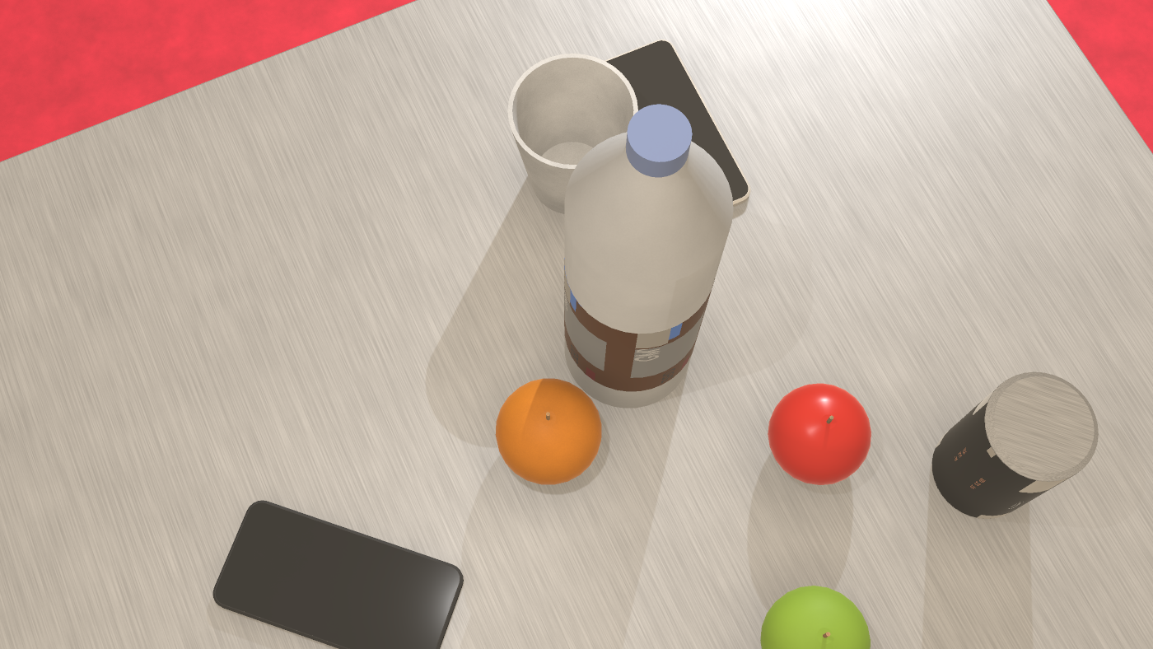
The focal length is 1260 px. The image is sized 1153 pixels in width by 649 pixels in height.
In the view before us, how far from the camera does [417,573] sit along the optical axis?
815 mm

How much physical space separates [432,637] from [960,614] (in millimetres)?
340

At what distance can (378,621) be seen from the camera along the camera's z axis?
805 mm

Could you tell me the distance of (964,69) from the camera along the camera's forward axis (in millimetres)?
954

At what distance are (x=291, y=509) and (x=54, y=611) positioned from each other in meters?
0.162

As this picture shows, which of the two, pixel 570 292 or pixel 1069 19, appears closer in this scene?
pixel 570 292

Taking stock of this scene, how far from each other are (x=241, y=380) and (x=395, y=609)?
19.3 cm

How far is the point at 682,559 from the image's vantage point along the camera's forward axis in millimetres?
828

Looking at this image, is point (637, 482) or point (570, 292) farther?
point (637, 482)

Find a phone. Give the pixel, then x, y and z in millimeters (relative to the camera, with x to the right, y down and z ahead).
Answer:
(335, 583), at (-155, 167, 813)

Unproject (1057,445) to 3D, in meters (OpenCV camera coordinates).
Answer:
(0.278, 0.070, 0.731)

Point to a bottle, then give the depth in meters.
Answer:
[641,257], 0.632 meters

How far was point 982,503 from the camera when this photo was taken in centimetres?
80.2

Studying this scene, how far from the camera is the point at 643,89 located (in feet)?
3.071

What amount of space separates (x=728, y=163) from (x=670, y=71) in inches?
3.39

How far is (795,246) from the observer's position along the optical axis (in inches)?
35.58

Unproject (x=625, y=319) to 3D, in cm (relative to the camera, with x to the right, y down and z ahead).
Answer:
(2.7, -0.2, 69.8)

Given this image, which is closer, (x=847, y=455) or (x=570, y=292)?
(x=570, y=292)

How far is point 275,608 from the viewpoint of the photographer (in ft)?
2.649
